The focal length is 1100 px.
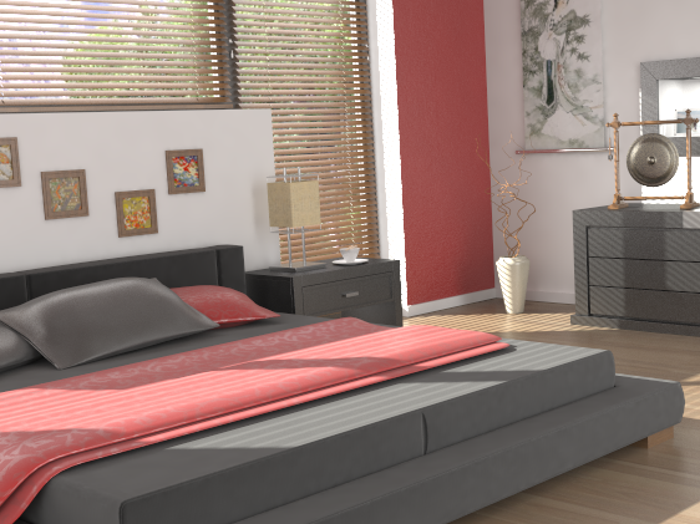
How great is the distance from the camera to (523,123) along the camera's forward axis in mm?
6593

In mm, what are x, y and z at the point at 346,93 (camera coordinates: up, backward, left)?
(939, -6191, 15)

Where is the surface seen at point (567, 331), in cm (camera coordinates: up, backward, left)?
(-36, -560, -111)

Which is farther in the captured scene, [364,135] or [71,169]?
[364,135]

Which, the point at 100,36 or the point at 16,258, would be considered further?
the point at 100,36

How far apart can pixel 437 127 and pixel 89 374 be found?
11.3 feet

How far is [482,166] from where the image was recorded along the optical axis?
6.77m

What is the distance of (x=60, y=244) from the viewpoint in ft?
15.5

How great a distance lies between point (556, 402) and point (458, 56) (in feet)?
11.9

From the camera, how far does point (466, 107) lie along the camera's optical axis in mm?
6644

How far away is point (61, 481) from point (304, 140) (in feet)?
12.1

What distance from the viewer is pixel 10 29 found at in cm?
484

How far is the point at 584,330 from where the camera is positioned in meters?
5.60

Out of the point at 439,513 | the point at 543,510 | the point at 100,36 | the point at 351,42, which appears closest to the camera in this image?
the point at 439,513

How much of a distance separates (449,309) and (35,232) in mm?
2700

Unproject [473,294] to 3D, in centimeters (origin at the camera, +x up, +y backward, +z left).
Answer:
(-20, -674, -76)

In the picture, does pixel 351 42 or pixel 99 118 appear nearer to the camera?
pixel 99 118

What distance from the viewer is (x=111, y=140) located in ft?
16.0

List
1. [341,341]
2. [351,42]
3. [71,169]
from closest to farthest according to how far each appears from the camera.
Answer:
[341,341] < [71,169] < [351,42]

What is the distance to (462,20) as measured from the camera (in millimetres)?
6587

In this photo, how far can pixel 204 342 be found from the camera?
413 cm

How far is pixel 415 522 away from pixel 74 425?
88 cm

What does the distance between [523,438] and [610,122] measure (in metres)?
3.51
